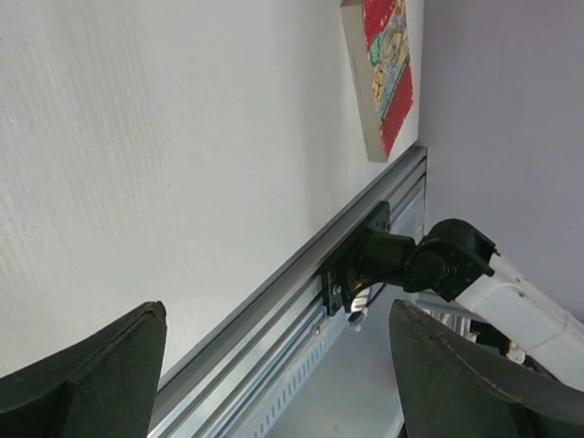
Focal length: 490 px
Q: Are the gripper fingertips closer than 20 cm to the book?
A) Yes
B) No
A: B)
